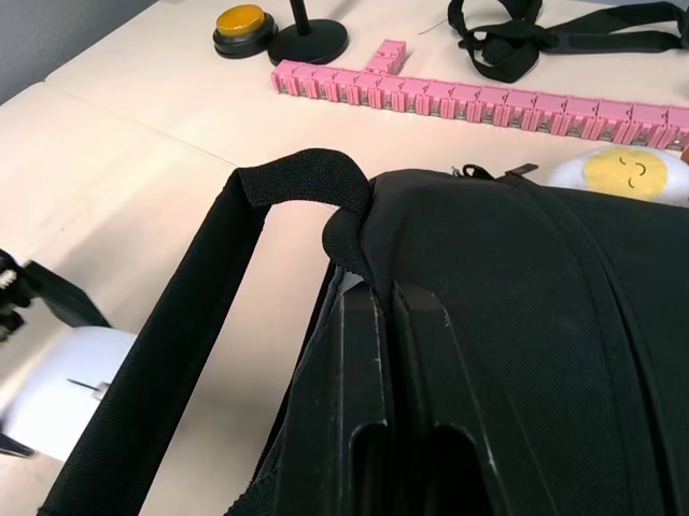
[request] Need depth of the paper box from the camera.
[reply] Not in the image.
[request] Which sits further from the lens, the spot at pixel (x=39, y=56) or the strap handle at (x=204, y=323)?
[reply] The spot at pixel (x=39, y=56).
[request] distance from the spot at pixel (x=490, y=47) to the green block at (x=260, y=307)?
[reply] Not in frame.
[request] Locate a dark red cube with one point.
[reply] Not in this picture.
[request] Point to a yellow soft toy.
[reply] (x=629, y=173)
